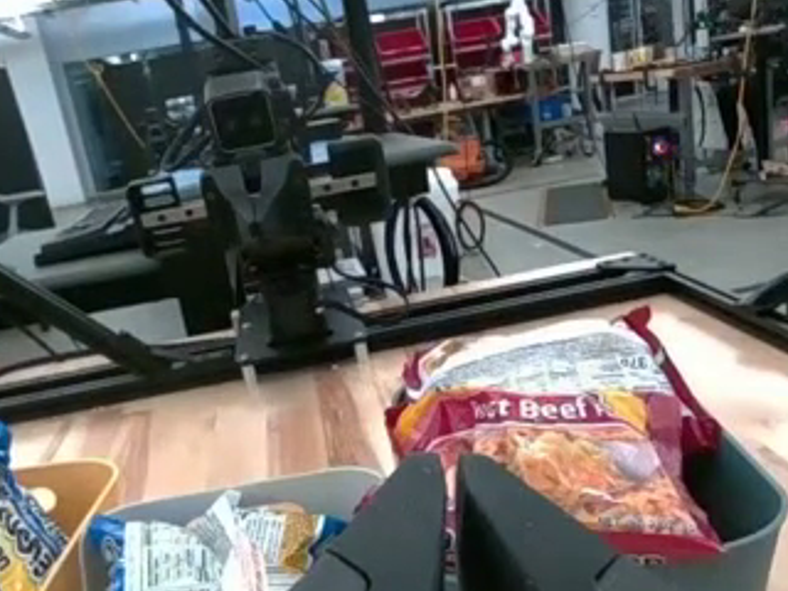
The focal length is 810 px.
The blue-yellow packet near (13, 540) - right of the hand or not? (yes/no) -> No
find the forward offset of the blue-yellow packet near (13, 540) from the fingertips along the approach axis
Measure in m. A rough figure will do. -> Approximately 0.23 m.
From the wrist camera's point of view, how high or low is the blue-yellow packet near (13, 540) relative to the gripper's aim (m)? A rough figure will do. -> Moving 0.16 m down aligns it.
